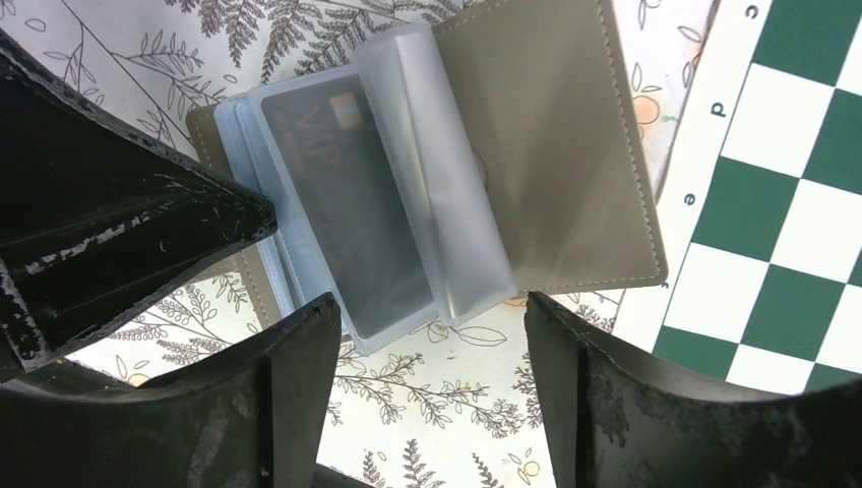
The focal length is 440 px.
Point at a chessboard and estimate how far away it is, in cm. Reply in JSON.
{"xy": [749, 317], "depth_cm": 18.9}
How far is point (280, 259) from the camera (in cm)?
16.4
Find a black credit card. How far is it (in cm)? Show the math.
Position in the image: (318, 114)
Edges: (307, 87), (403, 317)
Span in the image = sqrt((403 - 307)**2 + (317 - 87)**2) = 249 px
Actual span ~ 8.5 cm
Distance from the camera = focal length * actual span / span in the image = 440 * 8.5 / 249 = 15.0 cm
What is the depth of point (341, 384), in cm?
18.8
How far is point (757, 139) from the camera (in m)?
0.177
